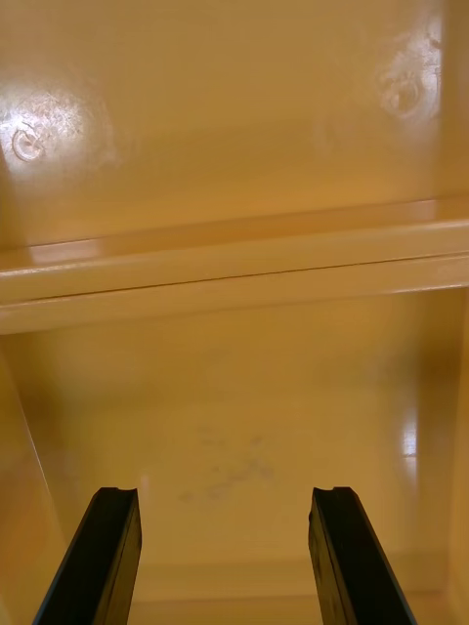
How far off is the spot at pixel (157,523) from whoever took this picture? Measure in millimeters. Reply in plain English.
About 297 mm from the camera.

is the spot at pixel (261,14) nearer to camera compared to the spot at pixel (336,382)
Yes

From the camera, how far is the spot at pixel (88,255)? Measure in millimeters. Reply in plain English.
The camera is 186 mm from the spot at pixel (88,255).

Which has the lower depth value, the spot at pixel (338,150) or the spot at pixel (314,443)? Reply in plain English.
The nearer one is the spot at pixel (338,150).

Is the spot at pixel (139,391) less than 100 mm away from where the picture was taken?
No

how far between the spot at pixel (336,382) and the spot at pixel (338,150)
Measure in millimeters. Reply in plain English.
They're about 144 mm apart.

Q: distance between the spot at pixel (314,443) and the spot at pixel (139,391)? Measure in millimeters. Reply in plain English.
It's about 128 mm.

